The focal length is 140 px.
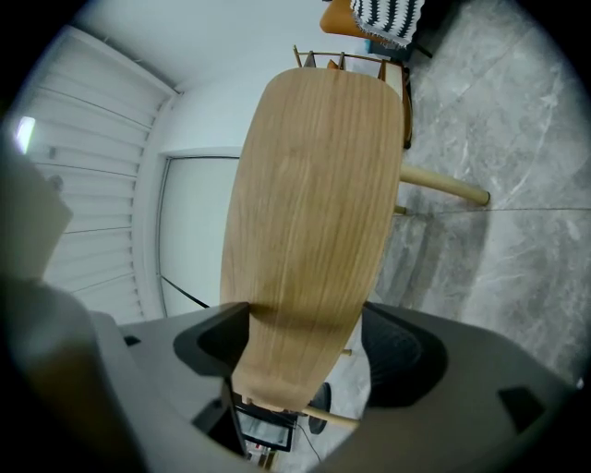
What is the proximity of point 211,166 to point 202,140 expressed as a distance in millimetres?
299

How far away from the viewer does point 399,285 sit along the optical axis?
0.49 m

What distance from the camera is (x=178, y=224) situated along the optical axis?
146.4 cm

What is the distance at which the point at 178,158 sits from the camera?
55.40 inches

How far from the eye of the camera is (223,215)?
1335mm

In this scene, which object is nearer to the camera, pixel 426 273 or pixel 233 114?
pixel 426 273

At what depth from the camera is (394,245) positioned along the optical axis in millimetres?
619

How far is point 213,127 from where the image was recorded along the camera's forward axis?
105.6 centimetres

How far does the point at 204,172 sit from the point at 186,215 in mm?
564

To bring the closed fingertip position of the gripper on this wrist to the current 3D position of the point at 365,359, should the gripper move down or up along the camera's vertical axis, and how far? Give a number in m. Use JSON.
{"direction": "down", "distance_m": 0.521}

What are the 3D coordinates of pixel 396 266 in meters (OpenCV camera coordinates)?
(0.436, 0.138, 0.550)

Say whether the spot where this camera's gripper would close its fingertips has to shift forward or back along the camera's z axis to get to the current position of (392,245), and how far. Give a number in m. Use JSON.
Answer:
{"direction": "forward", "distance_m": 0.530}

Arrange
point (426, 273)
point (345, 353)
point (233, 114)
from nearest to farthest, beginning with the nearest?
point (426, 273), point (345, 353), point (233, 114)

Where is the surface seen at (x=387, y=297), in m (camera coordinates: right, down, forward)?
(0.398, 0.278, 0.546)

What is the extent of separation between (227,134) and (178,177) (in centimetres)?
101.4

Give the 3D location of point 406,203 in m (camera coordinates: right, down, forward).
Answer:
(0.524, -0.157, 0.580)

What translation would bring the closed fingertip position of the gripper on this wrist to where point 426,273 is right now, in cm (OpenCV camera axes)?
(41.4, 7.0, 24.6)

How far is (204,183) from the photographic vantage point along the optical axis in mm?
1350

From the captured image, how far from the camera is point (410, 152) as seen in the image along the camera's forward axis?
1.876ft

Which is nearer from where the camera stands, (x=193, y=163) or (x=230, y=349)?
(x=230, y=349)

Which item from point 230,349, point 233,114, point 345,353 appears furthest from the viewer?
point 233,114

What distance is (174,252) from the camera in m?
1.52

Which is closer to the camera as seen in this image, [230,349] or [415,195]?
[230,349]

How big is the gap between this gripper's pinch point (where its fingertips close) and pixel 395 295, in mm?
591

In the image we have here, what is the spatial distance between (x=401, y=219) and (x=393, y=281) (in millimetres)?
307

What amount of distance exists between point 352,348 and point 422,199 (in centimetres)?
90.1

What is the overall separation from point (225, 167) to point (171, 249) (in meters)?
1.36
